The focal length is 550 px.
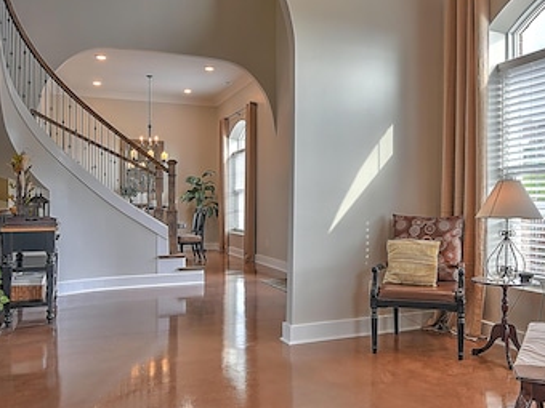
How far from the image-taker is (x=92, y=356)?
15.0 feet

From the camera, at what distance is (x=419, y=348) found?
14.5ft

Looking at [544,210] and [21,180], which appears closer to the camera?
[544,210]

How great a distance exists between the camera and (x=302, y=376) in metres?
3.82

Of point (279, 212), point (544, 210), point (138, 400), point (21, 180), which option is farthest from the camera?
point (279, 212)

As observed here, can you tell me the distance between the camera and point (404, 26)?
5041 millimetres

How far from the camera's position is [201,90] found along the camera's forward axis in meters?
11.9

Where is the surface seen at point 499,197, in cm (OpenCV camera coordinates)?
(162, -5, 378)

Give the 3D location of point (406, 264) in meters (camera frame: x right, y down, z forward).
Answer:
(1.12, 0.51, 4.51)

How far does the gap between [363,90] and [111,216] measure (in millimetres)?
4429

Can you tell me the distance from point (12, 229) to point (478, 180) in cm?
442

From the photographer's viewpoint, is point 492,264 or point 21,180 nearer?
point 492,264

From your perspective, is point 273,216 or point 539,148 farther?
point 273,216

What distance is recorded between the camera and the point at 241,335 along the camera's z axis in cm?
508

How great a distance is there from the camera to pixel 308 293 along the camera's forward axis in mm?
4751

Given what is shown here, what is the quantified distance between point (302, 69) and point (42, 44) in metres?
4.70

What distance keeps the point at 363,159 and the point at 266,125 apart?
4859 millimetres

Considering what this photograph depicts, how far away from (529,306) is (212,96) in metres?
9.54

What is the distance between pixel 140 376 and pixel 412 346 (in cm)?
211

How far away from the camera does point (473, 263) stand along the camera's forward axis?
4554 millimetres

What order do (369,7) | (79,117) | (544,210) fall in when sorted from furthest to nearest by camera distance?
(79,117) → (369,7) → (544,210)

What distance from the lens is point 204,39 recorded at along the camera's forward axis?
8338mm

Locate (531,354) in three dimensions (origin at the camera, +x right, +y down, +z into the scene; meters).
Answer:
(1.12, 0.65, 2.28)
